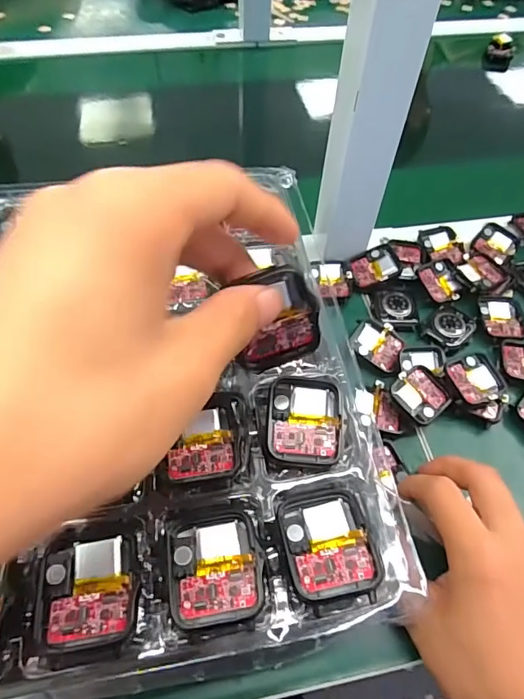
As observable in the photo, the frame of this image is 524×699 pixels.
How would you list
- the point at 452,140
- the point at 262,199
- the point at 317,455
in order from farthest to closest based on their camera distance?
the point at 452,140 → the point at 317,455 → the point at 262,199

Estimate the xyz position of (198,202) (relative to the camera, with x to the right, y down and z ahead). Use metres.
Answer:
(-0.018, -0.043, 0.134)

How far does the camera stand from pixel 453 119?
4.350ft

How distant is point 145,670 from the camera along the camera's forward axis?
0.573ft

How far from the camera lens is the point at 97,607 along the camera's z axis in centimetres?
17.8

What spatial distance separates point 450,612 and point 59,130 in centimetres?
124.7

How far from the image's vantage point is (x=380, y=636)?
0.28m

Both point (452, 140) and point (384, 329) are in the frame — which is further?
point (452, 140)

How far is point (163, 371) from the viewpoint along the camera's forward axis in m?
0.12

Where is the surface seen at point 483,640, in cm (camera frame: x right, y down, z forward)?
(10.7, 14.0, 22.1)

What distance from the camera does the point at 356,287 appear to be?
0.40 metres

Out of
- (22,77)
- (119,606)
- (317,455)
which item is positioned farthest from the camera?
(22,77)

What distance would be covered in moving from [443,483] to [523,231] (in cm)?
30.1

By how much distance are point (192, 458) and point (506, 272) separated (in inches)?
13.01

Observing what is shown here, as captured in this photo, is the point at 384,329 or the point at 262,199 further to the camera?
the point at 384,329

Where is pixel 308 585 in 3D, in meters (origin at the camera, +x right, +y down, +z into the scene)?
(0.019, 0.094, 0.182)

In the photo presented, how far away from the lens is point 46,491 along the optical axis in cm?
10.4

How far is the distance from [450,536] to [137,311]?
0.21 m

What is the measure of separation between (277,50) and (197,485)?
0.69 metres

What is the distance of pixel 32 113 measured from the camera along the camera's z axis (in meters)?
1.06

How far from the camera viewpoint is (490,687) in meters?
0.22

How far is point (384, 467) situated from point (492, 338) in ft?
0.49

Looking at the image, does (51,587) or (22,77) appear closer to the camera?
(51,587)
